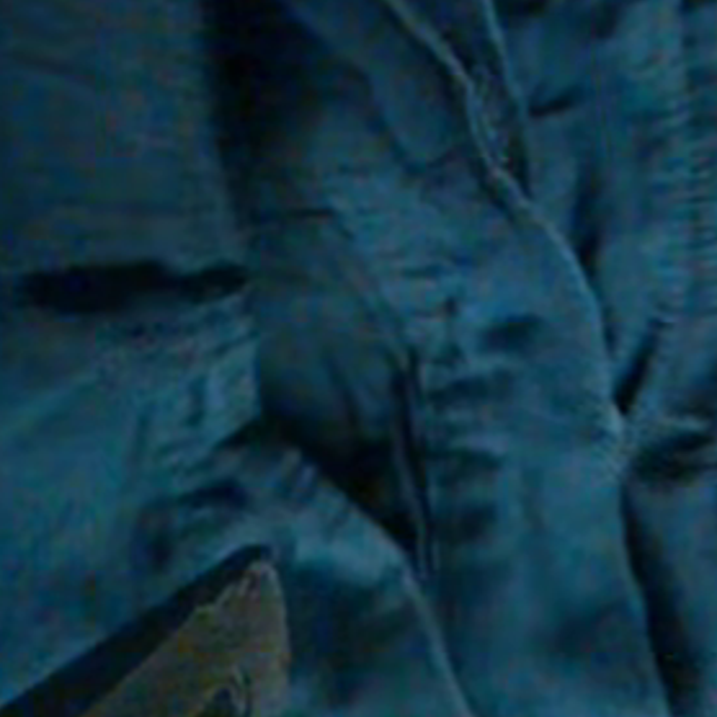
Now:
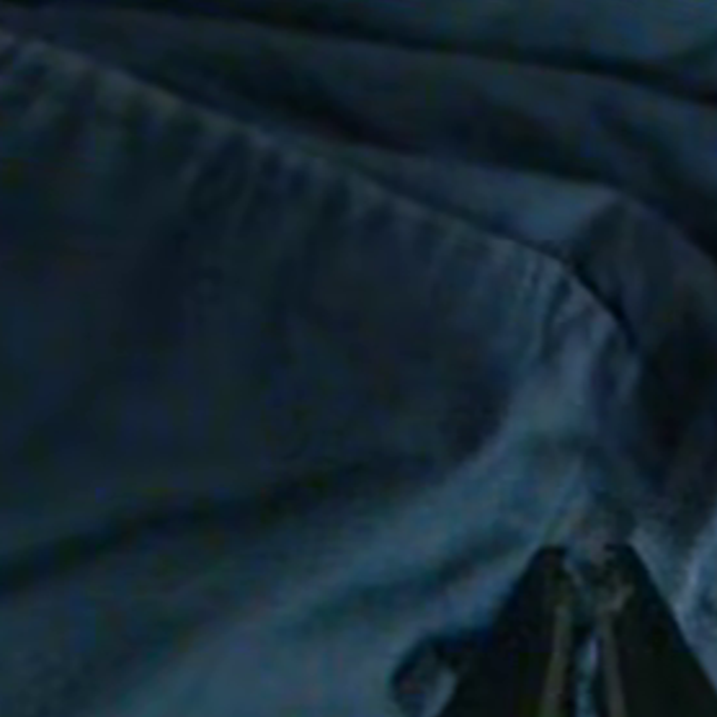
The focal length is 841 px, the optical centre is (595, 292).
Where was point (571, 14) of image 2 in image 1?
out of view
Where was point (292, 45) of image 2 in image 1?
out of view
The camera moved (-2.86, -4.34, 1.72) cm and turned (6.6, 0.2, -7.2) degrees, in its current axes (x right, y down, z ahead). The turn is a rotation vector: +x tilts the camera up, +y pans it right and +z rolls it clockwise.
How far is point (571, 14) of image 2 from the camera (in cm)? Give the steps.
Match in image 1: out of view, so can't triangulate
Estimated depth: about 13.7 cm
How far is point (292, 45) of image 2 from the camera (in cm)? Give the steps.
Match in image 1: out of view, so can't triangulate
Estimated depth: about 14.4 cm
